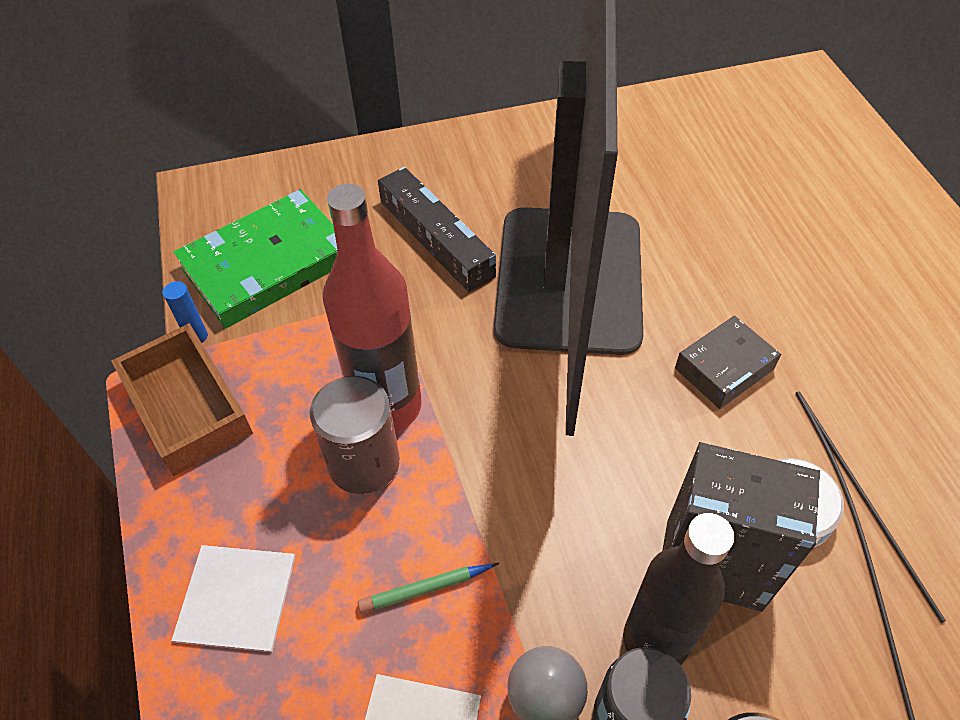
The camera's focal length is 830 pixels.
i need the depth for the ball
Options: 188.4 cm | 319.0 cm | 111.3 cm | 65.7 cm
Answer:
65.7 cm
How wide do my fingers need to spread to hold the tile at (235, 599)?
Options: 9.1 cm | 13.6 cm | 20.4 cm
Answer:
9.1 cm
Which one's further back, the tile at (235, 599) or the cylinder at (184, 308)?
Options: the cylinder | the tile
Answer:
the cylinder
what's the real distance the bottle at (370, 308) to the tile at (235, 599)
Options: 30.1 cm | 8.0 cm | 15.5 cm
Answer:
30.1 cm
